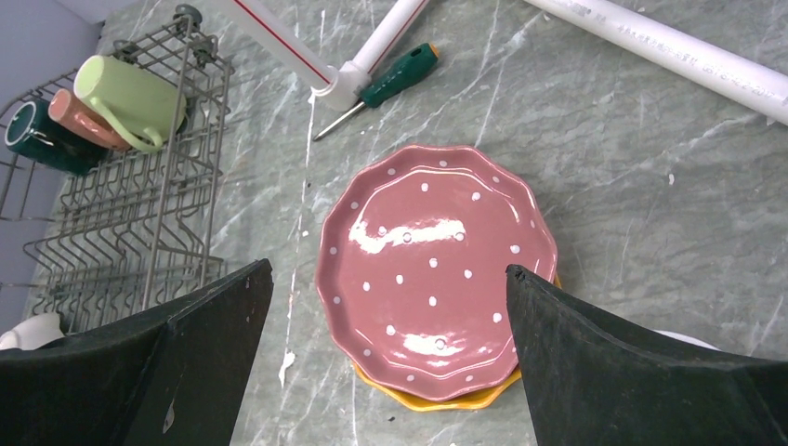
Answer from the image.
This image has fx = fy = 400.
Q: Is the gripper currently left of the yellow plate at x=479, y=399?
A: Yes.
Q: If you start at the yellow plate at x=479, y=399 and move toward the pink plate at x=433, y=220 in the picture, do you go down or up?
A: up
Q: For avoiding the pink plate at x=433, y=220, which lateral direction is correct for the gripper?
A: left
